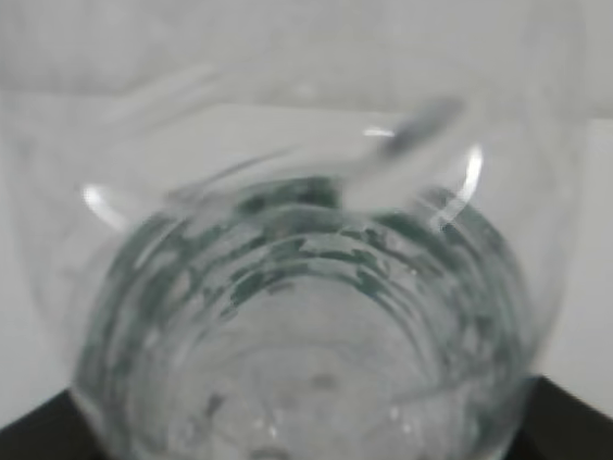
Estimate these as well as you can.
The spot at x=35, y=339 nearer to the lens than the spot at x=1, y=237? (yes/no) yes
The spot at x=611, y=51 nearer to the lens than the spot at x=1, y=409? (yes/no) no
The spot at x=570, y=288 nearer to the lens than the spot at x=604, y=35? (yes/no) yes
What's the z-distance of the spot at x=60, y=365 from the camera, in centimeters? around 22.5 centimeters
